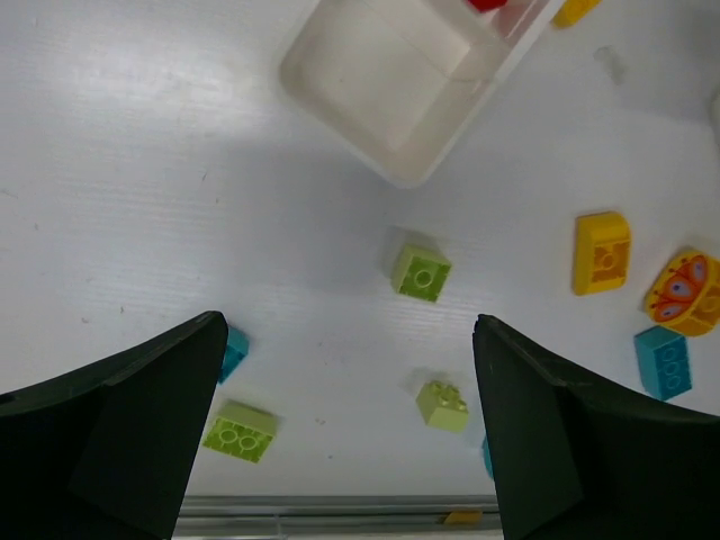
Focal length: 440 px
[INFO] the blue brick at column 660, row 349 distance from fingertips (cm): 34
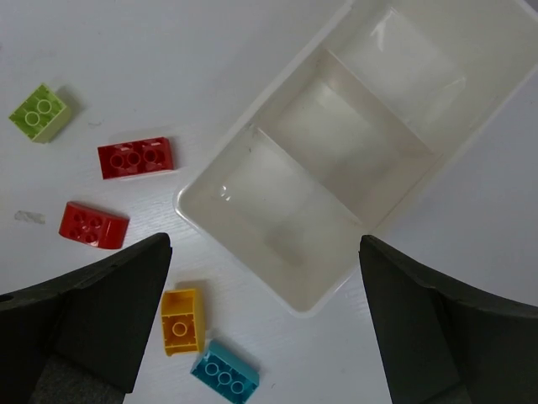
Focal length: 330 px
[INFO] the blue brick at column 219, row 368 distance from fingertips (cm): 24
